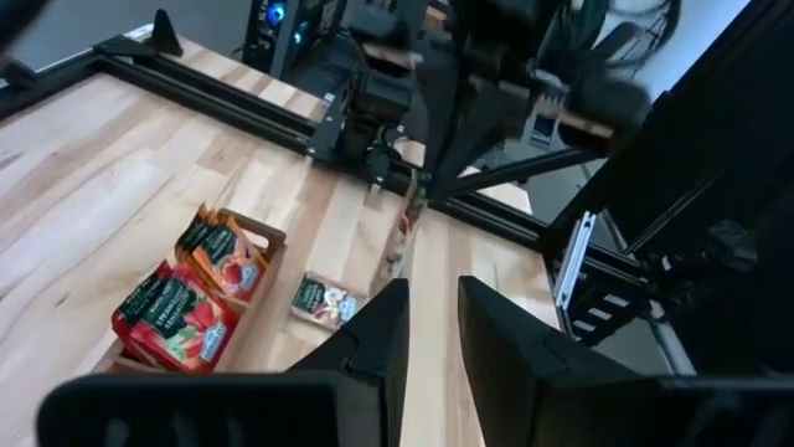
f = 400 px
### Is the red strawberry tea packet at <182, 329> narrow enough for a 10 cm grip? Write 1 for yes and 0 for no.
1

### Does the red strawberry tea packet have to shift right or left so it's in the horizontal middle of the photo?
right

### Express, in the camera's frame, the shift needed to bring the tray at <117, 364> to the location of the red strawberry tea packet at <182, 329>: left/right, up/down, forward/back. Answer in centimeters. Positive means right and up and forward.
(3.3, 1.8, 2.4)

